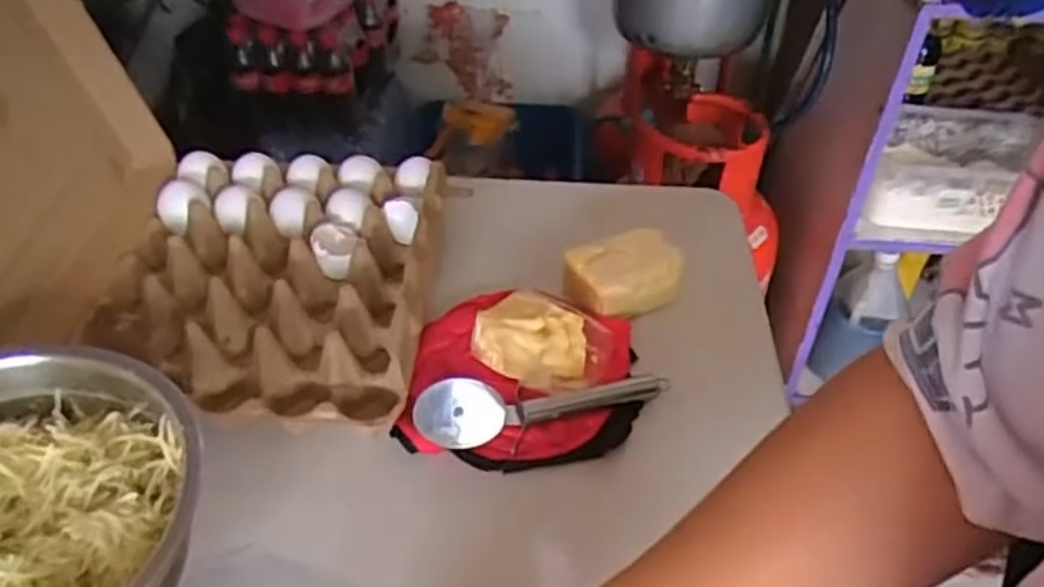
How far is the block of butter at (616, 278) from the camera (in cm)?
65.2
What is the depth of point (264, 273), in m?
0.60
